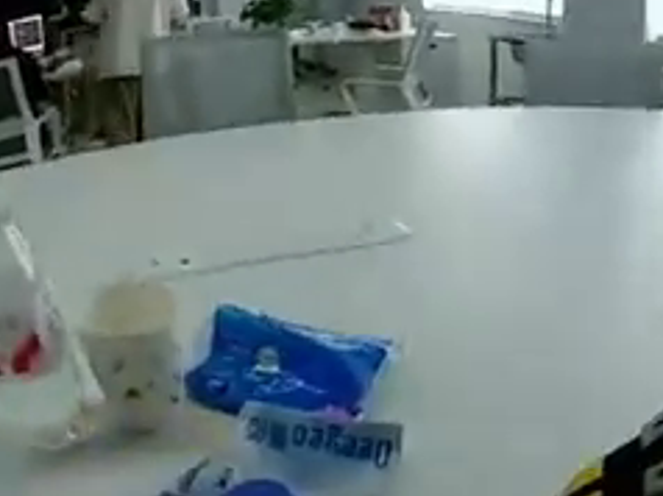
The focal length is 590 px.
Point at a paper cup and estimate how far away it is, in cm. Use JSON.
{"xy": [132, 349], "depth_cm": 33.0}
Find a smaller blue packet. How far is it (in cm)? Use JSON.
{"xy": [263, 360], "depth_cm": 40.9}
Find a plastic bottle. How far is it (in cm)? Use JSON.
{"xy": [32, 360], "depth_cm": 31.8}
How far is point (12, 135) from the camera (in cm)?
237.0
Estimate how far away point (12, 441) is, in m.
0.36
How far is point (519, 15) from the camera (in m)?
3.09
